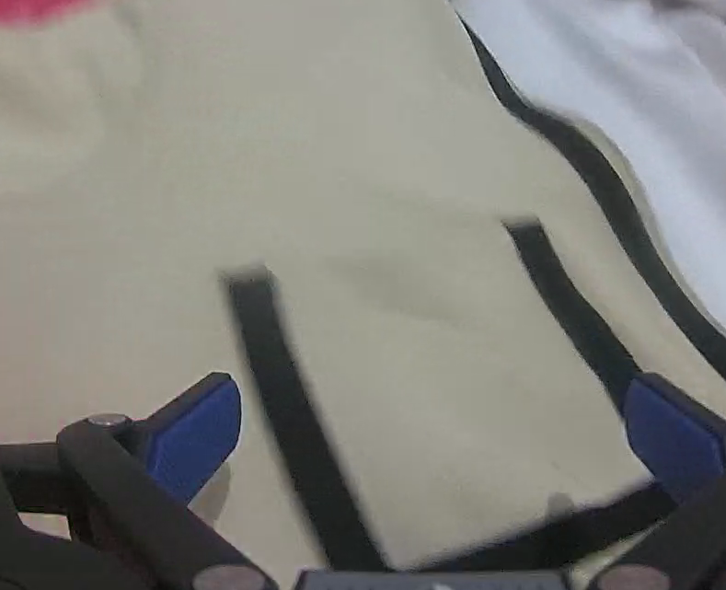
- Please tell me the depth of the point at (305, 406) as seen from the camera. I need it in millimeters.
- 198 millimeters.
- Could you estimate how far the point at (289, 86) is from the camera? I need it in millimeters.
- It's roughly 292 millimeters from the lens.
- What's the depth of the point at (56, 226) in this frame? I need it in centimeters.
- About 21.2 centimeters from the camera.
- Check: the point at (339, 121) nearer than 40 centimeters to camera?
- Yes
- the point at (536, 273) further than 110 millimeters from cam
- Yes
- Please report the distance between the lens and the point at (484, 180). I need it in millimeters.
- Somewhere near 274 millimeters.
